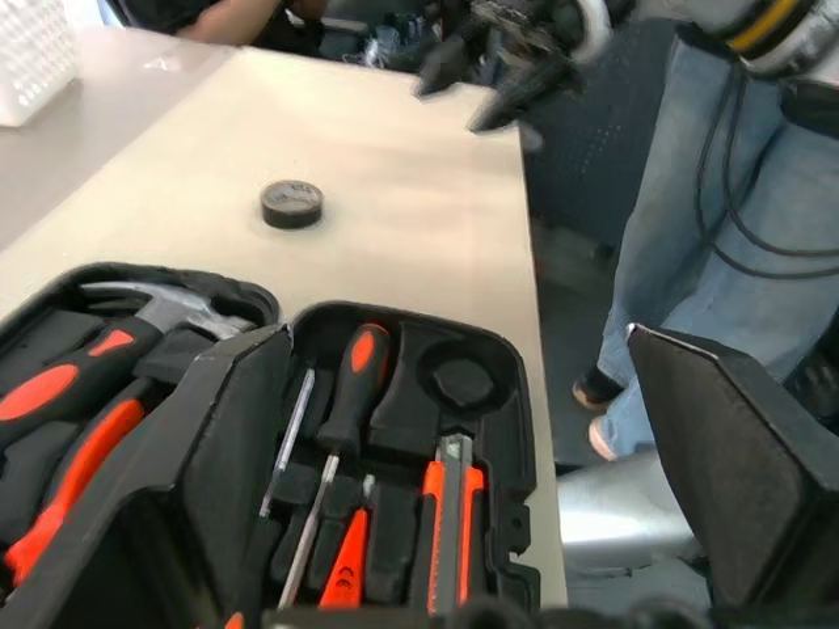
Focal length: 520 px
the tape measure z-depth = 43 cm
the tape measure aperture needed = 5 cm
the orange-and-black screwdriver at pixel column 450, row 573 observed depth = 22 cm
